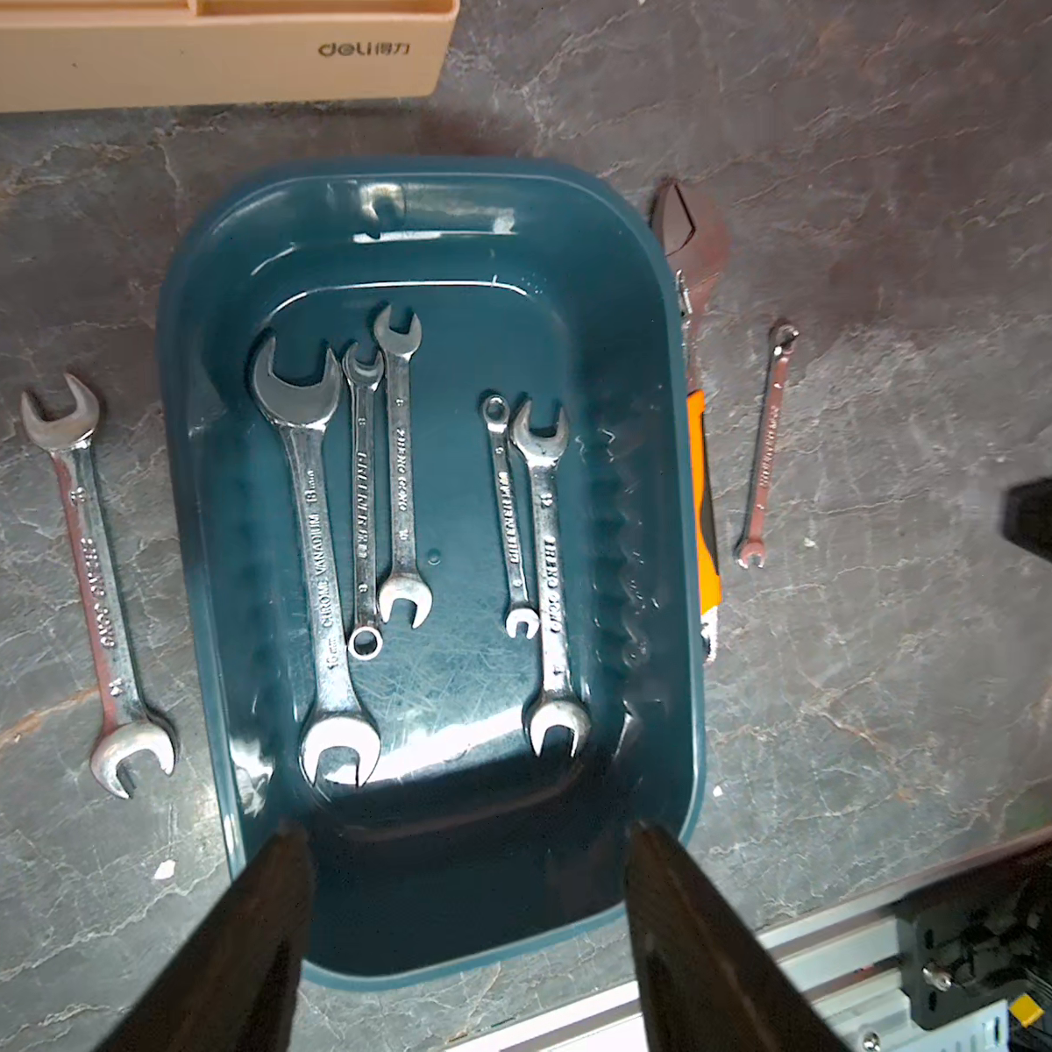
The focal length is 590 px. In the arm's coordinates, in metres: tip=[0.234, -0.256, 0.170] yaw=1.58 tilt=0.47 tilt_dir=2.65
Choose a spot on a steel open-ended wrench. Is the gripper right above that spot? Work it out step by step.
Steel open-ended wrench: pixel (553, 710)
Going straight down, the gripper lands at: (380, 629)
Gap right in the picture ≈ 0.076 m
Gap up in the picture ≈ -0.039 m
Picture right, in the arm's axes = (cos(yaw), sin(yaw)) = (cos(1.58), sin(1.58)) = (-0.009, 1.000)
Picture up, in the arm's axes = (-sin(yaw), cos(yaw)) = (-1.000, -0.009)
Move = gap right × picture right + gap up × picture up = 0.076 × (-0.009, 1.000) + (-0.039) × (-1.000, -0.009) = (0.038, 0.076) m
Goal = tip + move = (0.234, -0.256) + (0.038, 0.076) = (0.272, -0.180) m
Length of the move = √(0.038² + 0.076²) = 0.085 m
Lined up (within 0.02 m)? 0.085 ≥ 0.02, so no
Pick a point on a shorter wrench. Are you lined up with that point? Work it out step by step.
Shorter wrench: pixel (494, 410)
Going straight down, the gripper lands at: (380, 629)
Gap right in the picture ≈ 0.050 m
Gap up in the picture ≈ 0.085 m
Picture right, in the arm's axes = (cos(yaw), sin(yaw)) = (cos(1.58), sin(1.58)) = (-0.009, 1.000)
Picture up, in the arm's axes = (-sin(yaw), cos(yaw)) = (-1.000, -0.009)
Move = gap right × picture right + gap up × picture up = 0.050 × (-0.009, 1.000) + 0.085 × (-1.000, -0.009) = (-0.085, 0.049) m
Goal = tip + move = (0.234, -0.256) + (-0.085, 0.049) = (0.149, -0.207) m
Length of the move = √((-0.085)² + 0.049²) = 0.098 m
Lined up (within 0.02 m)? 0.098 ≥ 0.02, so no
